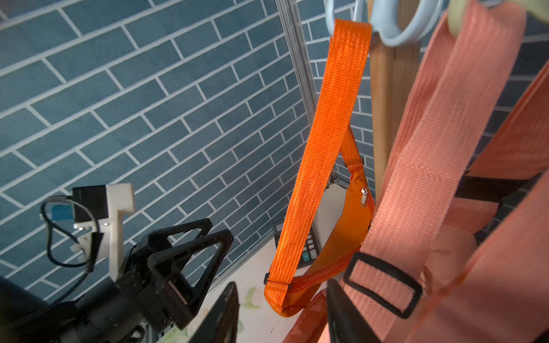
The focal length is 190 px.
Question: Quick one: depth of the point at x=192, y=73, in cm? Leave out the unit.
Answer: 40.1

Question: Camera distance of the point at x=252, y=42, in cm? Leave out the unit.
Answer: 43.8

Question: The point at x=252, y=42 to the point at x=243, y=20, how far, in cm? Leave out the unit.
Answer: 4.0

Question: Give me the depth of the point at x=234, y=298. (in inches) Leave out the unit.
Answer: 3.1

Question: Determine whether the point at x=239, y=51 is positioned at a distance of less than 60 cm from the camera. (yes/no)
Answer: Yes.

